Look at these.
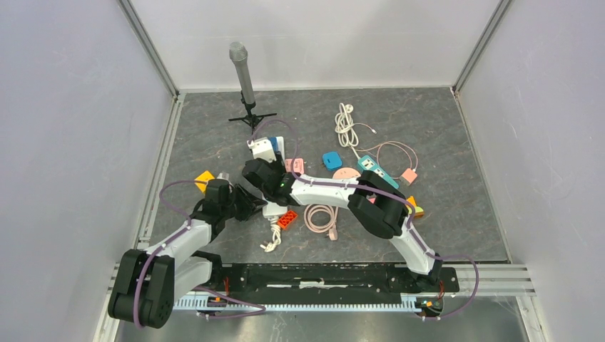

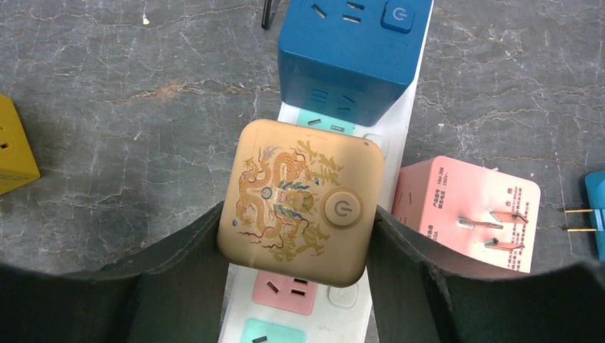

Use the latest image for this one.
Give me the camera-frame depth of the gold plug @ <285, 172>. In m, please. 0.111 m
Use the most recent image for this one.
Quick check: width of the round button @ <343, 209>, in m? 0.013 m
